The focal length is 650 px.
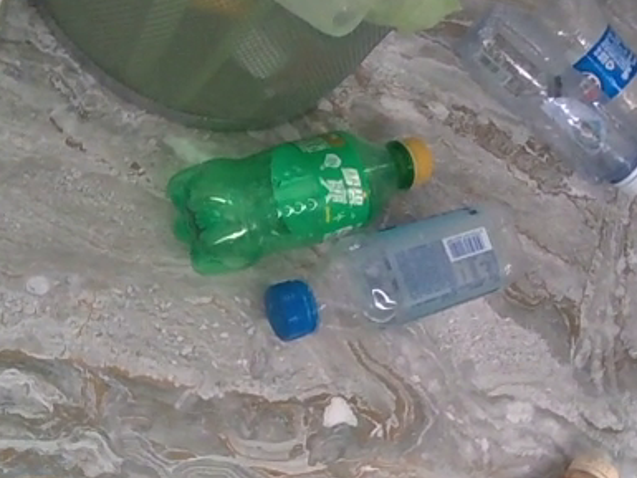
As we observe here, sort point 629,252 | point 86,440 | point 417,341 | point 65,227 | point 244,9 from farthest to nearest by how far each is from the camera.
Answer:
point 629,252
point 417,341
point 65,227
point 86,440
point 244,9

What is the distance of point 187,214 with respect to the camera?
349 mm

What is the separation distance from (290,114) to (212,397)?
0.589 ft

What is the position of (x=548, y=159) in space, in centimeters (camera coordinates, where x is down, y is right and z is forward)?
(-6.4, 18.4, 50.7)

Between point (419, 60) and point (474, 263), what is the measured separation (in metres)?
0.184

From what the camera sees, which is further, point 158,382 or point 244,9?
point 158,382

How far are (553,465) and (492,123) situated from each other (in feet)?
0.844

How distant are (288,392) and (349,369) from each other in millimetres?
41

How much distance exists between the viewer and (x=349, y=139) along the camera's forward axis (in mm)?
380

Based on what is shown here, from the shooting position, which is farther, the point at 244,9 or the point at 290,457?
the point at 290,457

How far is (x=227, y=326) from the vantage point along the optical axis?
1.241ft

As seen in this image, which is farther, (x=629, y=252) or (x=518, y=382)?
(x=629, y=252)

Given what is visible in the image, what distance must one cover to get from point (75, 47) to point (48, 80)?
0.024 meters

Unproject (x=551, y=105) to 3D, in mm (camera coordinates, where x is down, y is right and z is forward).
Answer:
(-99, 173, 470)

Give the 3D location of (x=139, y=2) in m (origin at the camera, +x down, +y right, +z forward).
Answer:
(-0.107, -0.080, 0.308)

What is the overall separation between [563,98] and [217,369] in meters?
0.312

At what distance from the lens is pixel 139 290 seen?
1.207ft

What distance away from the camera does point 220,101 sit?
0.376m

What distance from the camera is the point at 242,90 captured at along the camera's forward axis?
1.193 ft

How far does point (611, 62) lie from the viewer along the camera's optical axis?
1.595 ft

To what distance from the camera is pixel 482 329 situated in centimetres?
43.8

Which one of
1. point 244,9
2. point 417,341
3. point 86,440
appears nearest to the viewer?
point 244,9

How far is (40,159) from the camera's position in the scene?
37.1 cm
